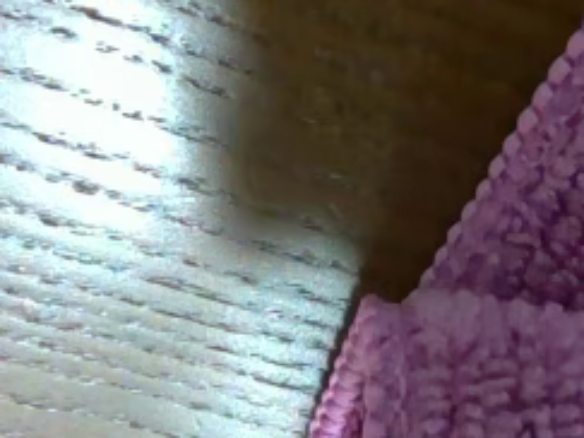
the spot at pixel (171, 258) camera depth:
3.3 inches
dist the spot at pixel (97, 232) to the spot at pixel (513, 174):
1.6 inches
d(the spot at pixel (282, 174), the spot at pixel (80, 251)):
0.9 inches
